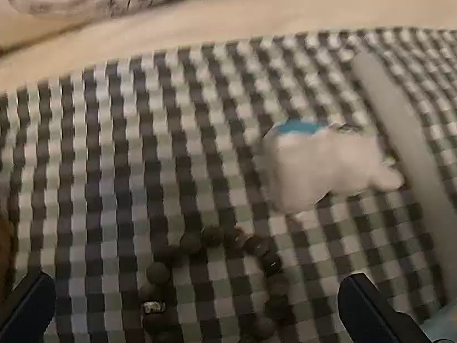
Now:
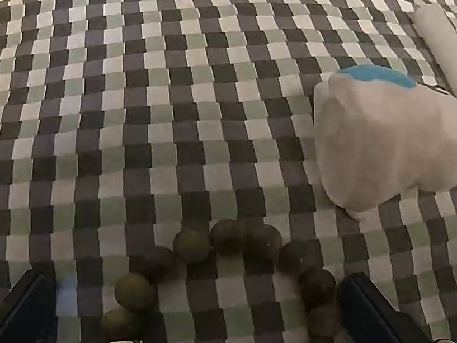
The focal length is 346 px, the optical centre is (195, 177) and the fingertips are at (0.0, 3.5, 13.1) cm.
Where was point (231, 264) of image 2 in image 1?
[217, 253]
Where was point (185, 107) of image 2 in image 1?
[182, 158]
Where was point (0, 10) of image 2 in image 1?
[42, 90]
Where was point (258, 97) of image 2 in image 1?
[230, 146]
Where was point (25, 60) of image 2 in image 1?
[69, 129]
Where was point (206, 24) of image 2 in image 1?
[193, 95]
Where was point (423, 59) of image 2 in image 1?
[355, 98]
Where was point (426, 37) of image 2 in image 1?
[360, 80]
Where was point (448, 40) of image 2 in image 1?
[374, 80]
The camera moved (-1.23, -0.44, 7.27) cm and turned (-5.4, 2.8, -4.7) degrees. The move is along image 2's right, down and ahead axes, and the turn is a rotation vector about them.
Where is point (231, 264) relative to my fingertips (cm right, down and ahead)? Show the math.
Same point in image 1: (217, 253)
Lens distortion: small
Corrected for the turn = (217, 253) rotated by (5.4, -2.8, 4.7) degrees = (195, 220)
Parallax in y = 220 - 264 = -44 px
Pixels from centre = 220 - 177 = 43 px
Depth = (focal length * move down - pixels from centre * move ahead) / parallax = (346 * (-0.44) - 43 * 7.27) / (-44) = (-152.24 - 312.61) / (-44) = -464.85 / (-44) = 10.6 cm
Right of the camera = (x - centre x) * depth / focal length = (231 - 195) * 10.6 / 346 = 1.1 cm
Down from the camera = (y - centre y) * depth / focal length = (264 - 177) * 10.6 / 346 = 2.7 cm
Offset = (right, down, depth) - fingertips = (1.1, 2.7, 10.6) - (0.0, 3.5, 13.1) = (1.1, -0.8, -2.5) cm
Is that point where the fingertips would close? maybe
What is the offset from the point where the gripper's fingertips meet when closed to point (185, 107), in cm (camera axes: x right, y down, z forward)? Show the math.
Same point in image 1: (182, 158)
Lens distortion: small
Corrected for the turn = (182, 158) rotated by (5.4, -2.8, 4.7) degrees = (168, 123)
Parallax in x = 168 - 185 = -17 px
Pixels from centre = 168 - 195 = -27 px
Depth = (focal length * move right - pixels from centre * move ahead) / parallax = (346 * (-1.23) - (-27) * 7.27) / (-17) = (-425.58 - (-196.29)) / (-17) = -229.29 / (-17) = 13.5 cm
Right of the camera = (x - centre x) * depth / focal length = (185 - 195) * 13.5 / 346 = -0.4 cm
Down from the camera = (y - centre y) * depth / focal length = (107 - 177) * 13.5 / 346 = -2.7 cm
Offset = (right, down, depth) - fingertips = (-0.4, -2.7, 13.5) - (0.0, 3.5, 13.1) = (-0.4, -6.2, 0.4) cm
Is that point where the fingertips would close? no
